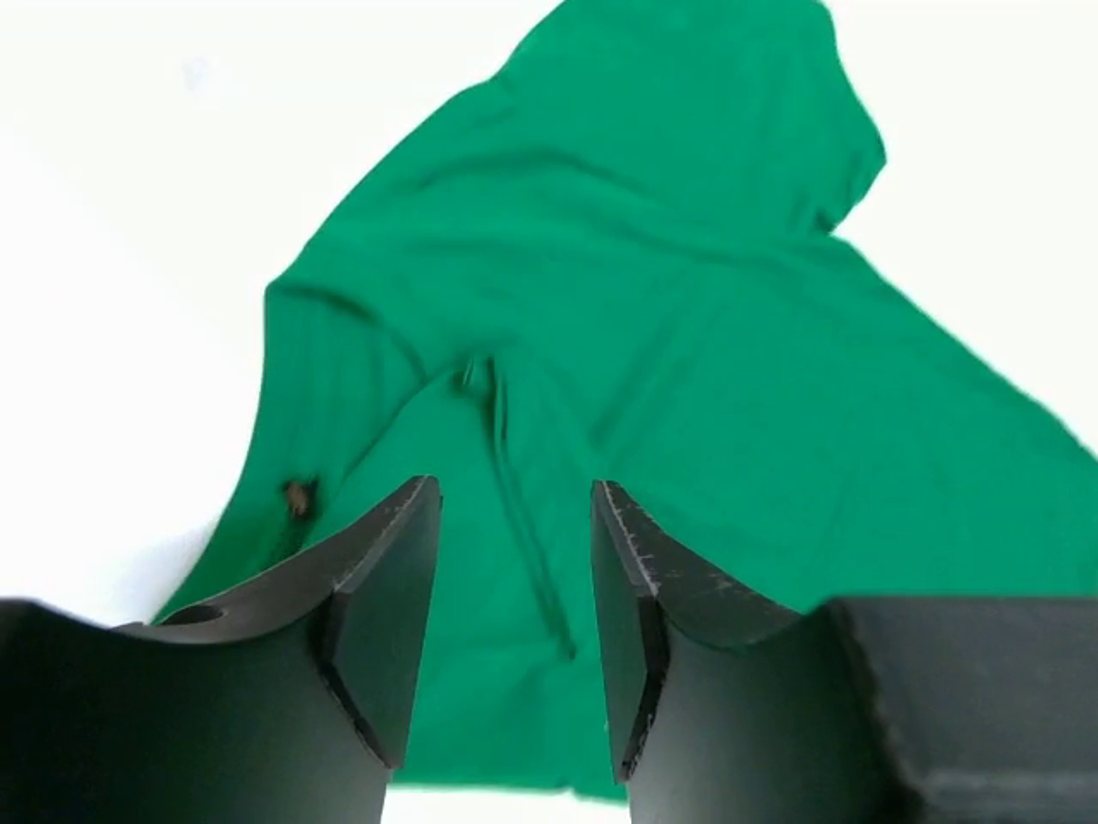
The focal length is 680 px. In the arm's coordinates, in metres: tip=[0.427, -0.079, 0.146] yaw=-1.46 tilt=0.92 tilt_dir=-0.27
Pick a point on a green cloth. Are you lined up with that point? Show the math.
Green cloth: pixel (589, 278)
Going straight down, the gripper lands at: (375, 444)
Offset right in the image ≈ 0.097 m
Offset up in the image ≈ 0.072 m
Image right, in the arm's axes = (cos(yaw), sin(yaw)) = (cos(-1.46), sin(-1.46)) = (0.111, -0.994)
Image up, in the arm's axes = (-sin(yaw), cos(yaw)) = (0.994, 0.111)
Move = offset right × image right + offset up × image up = 0.097 × (0.111, -0.994) + 0.072 × (0.994, 0.111) = (0.082, -0.088) m
Goal = tip + move = (0.427, -0.079) + (0.082, -0.088) = (0.509, -0.167) m
Length of the move = √(0.082² + (-0.088)²) = 0.120 m
Lined up (within 0.02 m)? 0.120 ≥ 0.02, so no
